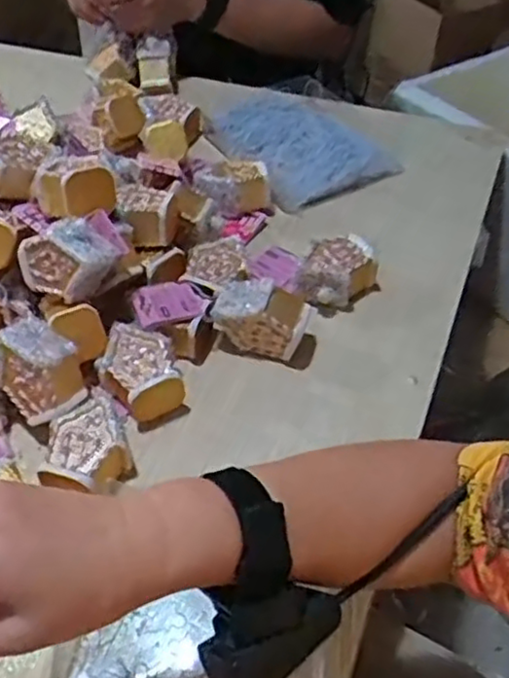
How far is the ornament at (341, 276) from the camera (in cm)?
68.4
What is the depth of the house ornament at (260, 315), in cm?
63.6
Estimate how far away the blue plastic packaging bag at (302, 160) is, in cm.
87.9
